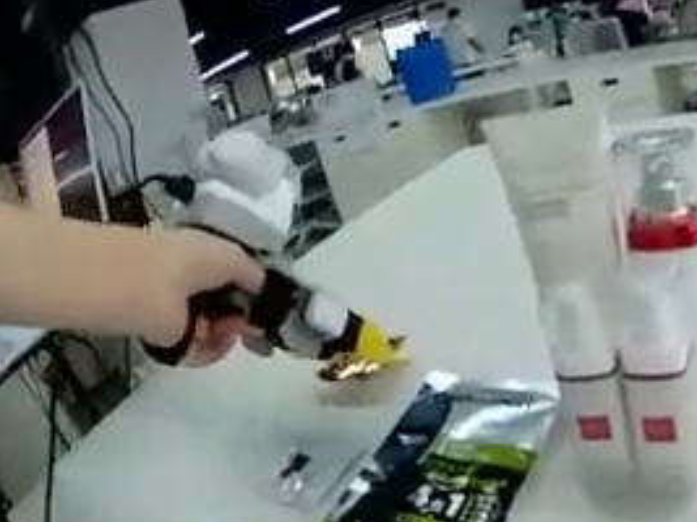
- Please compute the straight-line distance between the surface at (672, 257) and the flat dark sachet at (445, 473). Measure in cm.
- Approximately 18.2 cm
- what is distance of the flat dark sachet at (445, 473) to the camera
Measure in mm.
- Approximately 304 mm
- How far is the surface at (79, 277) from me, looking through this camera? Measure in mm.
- Approximately 260 mm
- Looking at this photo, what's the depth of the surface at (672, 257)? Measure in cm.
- Approximately 20.9 cm
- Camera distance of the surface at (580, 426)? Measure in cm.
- Approximately 22.5 cm
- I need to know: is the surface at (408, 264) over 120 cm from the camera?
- Nope
